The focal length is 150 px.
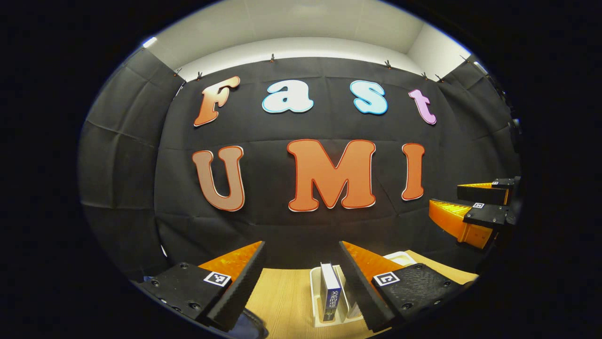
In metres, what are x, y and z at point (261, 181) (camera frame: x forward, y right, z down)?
(0.580, -0.151, 0.035)

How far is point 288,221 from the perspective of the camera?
59.8 cm

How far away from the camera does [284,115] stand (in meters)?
0.556

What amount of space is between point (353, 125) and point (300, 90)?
27.9 cm

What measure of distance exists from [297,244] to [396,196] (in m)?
0.497

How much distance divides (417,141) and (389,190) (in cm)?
29.8

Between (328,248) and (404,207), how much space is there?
0.405m

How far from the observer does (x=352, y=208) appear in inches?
22.94

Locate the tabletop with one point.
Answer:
(287,301)

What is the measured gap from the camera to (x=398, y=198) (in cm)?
54.2

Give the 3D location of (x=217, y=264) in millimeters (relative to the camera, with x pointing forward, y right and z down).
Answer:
(79, -59, 74)

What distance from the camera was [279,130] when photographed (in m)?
0.560

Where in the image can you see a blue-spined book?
[331, 292]

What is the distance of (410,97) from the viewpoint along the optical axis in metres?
0.518

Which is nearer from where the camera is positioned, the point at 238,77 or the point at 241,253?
the point at 241,253

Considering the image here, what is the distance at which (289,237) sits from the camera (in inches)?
23.80

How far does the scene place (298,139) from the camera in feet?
1.836

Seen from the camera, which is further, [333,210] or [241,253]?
[333,210]
